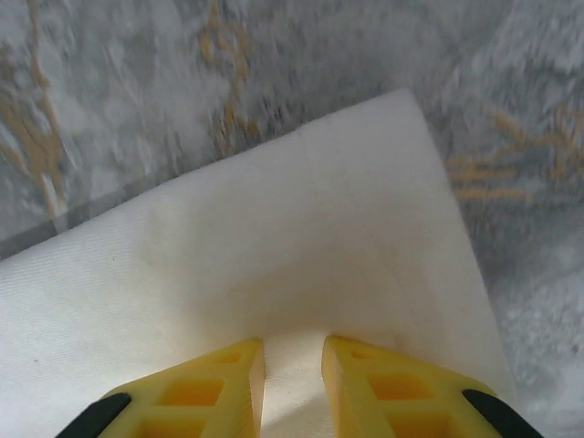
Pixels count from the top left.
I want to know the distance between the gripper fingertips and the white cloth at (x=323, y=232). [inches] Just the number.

1.4

